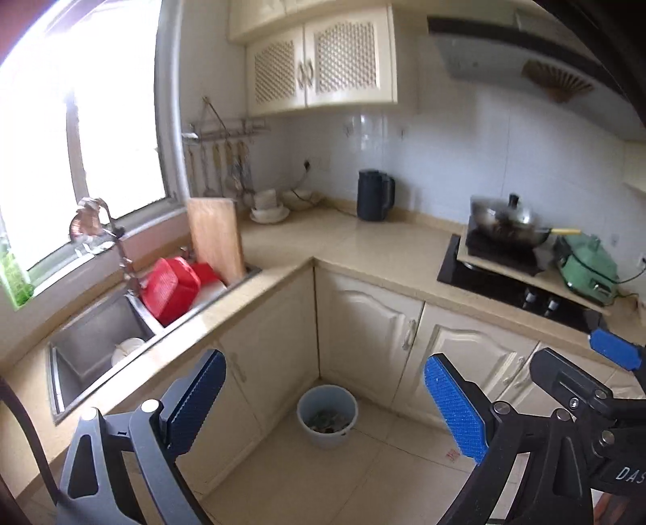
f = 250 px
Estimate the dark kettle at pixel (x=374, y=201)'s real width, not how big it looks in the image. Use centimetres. Maybe 17.8 cm.
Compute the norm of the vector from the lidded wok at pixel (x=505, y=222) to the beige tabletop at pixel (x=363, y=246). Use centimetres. They're about 54.4 cm apart.
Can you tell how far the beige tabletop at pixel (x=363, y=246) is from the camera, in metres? I'd estimate 0.979 m.
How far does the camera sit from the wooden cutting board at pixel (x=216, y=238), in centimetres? Depth: 82.9 cm.
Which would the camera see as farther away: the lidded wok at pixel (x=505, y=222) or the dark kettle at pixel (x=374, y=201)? The dark kettle is further away.
